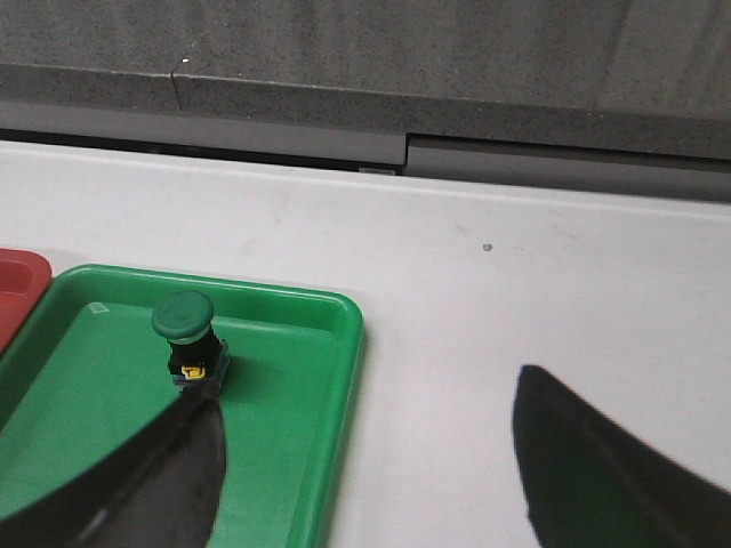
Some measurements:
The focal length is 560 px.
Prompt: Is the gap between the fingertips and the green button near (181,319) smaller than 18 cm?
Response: no

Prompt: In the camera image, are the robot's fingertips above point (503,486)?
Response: yes

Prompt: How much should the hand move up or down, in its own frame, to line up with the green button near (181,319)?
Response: 8.9 cm down

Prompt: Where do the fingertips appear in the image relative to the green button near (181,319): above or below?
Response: below

